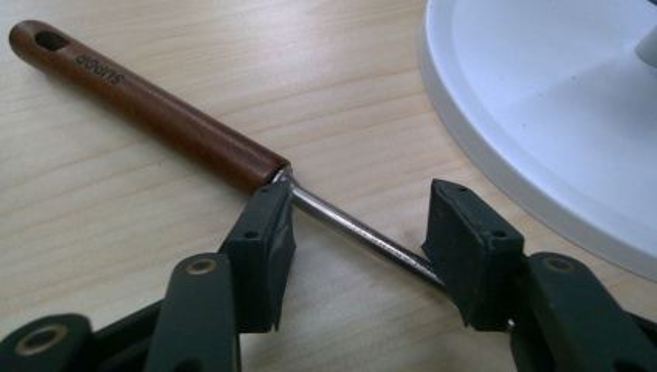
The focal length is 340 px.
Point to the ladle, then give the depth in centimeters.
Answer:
(233, 158), 10.2 centimeters

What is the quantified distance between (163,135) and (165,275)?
0.048 m

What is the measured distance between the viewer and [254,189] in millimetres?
94

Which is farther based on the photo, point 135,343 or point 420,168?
point 420,168

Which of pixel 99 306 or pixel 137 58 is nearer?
pixel 99 306

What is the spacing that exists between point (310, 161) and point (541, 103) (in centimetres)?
9.4

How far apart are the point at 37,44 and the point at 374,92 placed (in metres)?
0.132

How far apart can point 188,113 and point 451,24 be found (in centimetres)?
12.1

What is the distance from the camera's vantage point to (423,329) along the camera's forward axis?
0.329 ft

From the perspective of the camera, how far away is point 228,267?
0.213 feet

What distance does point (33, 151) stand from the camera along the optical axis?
122 millimetres

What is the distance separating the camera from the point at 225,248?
6.9 centimetres

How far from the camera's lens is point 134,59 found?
0.146 m

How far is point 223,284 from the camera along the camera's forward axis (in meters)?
0.060

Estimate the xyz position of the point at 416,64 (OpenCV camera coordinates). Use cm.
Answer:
(4.1, -5.5, 15.3)

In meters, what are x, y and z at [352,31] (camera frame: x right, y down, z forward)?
(0.012, -0.074, 0.162)

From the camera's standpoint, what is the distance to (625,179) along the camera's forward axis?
117 mm

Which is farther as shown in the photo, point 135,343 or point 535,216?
point 535,216
